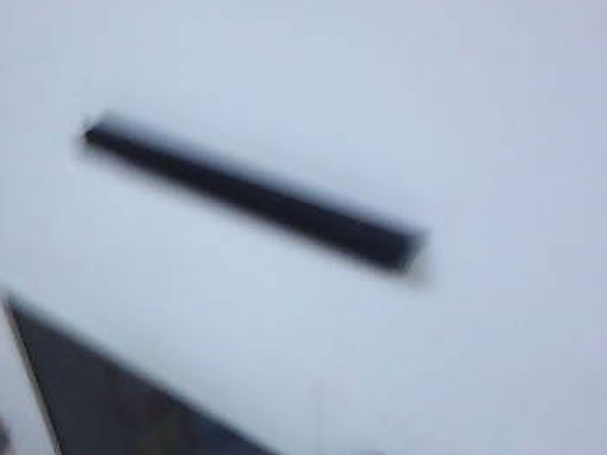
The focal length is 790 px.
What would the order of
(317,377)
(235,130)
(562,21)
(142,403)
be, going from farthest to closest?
(142,403), (317,377), (235,130), (562,21)

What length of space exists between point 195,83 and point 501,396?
15.0 centimetres

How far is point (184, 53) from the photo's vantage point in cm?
27.3

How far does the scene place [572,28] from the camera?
194 mm

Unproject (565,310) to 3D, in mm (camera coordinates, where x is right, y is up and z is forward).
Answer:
(76, -24, 239)

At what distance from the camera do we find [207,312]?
0.36 metres

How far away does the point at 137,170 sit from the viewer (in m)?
0.30

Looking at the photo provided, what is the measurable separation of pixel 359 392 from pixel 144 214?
0.389ft

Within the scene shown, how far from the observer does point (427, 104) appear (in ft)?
0.75

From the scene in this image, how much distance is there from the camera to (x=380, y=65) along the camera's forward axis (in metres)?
0.23

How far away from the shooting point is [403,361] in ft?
0.96

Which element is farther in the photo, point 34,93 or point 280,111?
point 34,93

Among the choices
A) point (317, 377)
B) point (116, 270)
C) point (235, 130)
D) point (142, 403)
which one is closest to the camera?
point (235, 130)

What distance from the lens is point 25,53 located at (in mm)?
327

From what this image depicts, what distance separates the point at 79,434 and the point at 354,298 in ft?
1.06

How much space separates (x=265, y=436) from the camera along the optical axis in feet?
1.26

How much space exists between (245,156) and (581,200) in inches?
4.57

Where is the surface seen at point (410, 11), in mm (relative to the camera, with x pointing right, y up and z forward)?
(28, 57, 216)

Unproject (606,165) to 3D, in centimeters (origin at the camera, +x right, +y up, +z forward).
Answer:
(7.5, 1.5, 20.7)

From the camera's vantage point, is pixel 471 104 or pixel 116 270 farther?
pixel 116 270

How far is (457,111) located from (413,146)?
0.02m

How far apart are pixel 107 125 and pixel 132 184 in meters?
0.03

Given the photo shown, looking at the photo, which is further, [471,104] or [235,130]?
[235,130]
